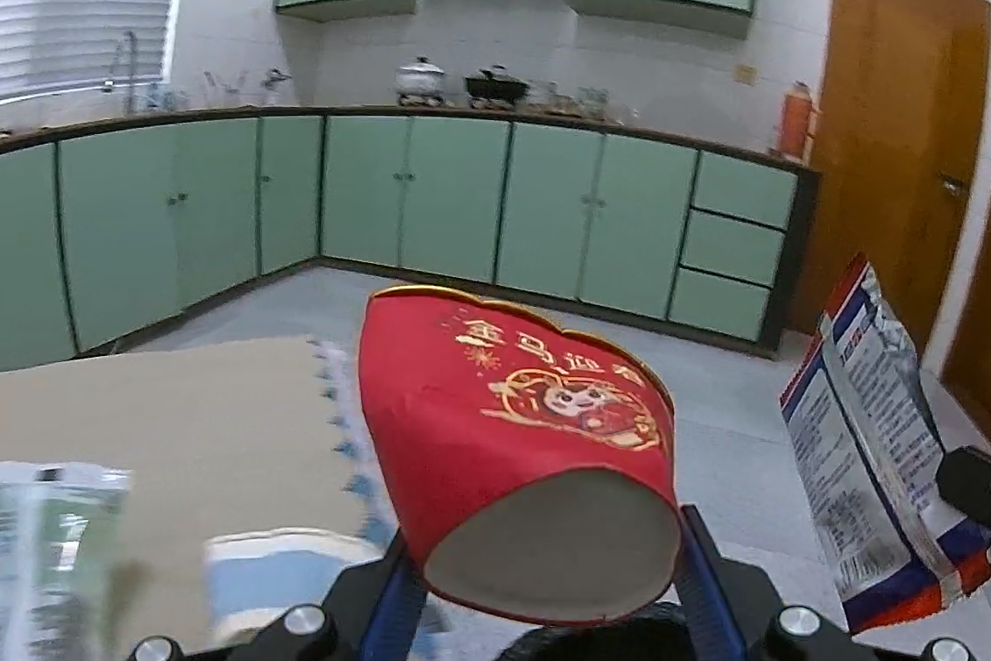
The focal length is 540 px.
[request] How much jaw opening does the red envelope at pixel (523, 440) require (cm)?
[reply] I'd say 5.7cm.
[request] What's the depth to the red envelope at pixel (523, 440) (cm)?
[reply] Somewhere near 8.9cm.
